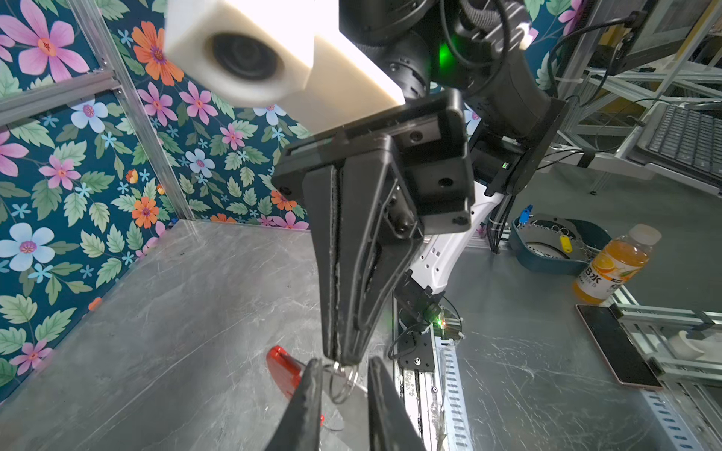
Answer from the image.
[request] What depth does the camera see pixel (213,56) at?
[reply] 3 inches
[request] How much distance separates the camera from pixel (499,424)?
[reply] 17 inches
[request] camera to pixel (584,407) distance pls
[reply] 18 inches
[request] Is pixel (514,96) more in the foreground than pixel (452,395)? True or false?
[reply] True
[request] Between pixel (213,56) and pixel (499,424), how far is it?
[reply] 24 inches
